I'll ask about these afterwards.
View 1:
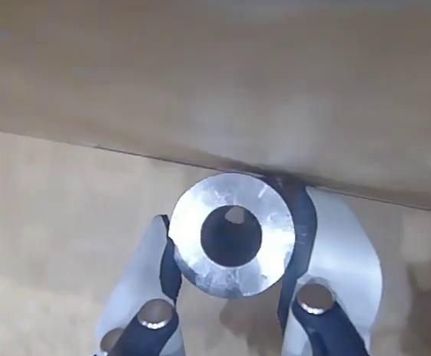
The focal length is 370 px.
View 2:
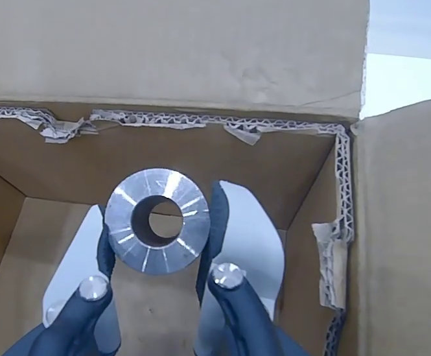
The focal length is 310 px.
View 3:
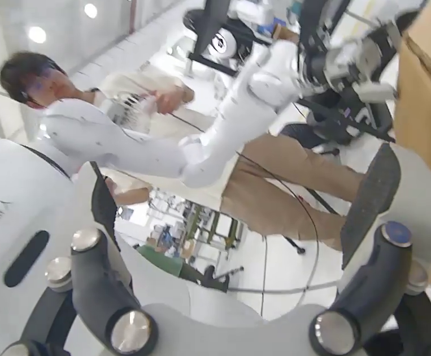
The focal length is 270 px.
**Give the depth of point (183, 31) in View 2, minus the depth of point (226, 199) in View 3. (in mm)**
-849 mm.

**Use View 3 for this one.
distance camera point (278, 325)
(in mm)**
About 66 mm.

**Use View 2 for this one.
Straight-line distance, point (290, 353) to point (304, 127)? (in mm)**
About 128 mm.

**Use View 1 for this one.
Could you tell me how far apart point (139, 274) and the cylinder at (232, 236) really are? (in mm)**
About 30 mm.

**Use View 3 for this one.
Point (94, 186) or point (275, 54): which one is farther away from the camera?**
Point (275, 54).

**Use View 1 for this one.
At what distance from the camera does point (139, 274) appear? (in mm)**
About 102 mm.

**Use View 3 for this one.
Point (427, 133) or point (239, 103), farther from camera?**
Point (239, 103).

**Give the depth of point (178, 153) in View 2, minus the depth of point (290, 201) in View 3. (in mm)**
-856 mm.

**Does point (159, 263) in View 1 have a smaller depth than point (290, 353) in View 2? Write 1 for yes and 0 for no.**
0

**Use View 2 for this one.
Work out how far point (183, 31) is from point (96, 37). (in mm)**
About 59 mm.

